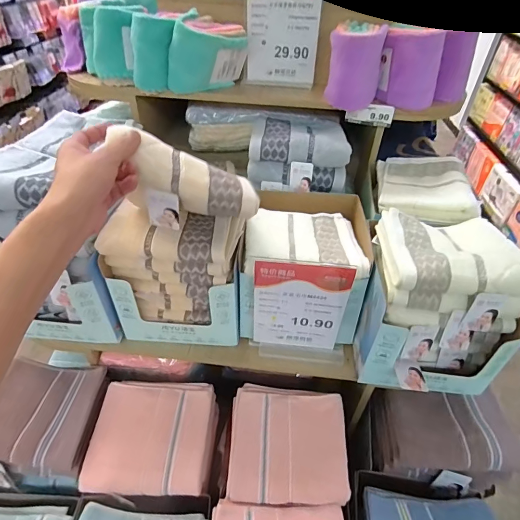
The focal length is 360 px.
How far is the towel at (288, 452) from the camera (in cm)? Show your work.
Edges: (230, 445), (346, 445)
Actual size ≈ 18.5 cm
Size in the image = 346 - 230 = 116 px
Depth = focal length * actual size / size in the image = 360 * 18.5 / 116 = 57.4 cm
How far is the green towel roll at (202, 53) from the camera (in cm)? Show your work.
Edges: (190, 11), (190, 94)
Actual size ≈ 15.8 cm
Size in the image = 94 - 11 = 83 px
Depth = focal length * actual size / size in the image = 360 * 15.8 / 83 = 68.5 cm
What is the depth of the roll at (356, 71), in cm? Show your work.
Edges: (360, 22), (344, 111)
Actual size ≈ 17.1 cm
Size in the image = sqrt((360 - 344)^2 + (111 - 22)^2) = 90 px
Depth = focal length * actual size / size in the image = 360 * 17.1 / 90 = 68.4 cm
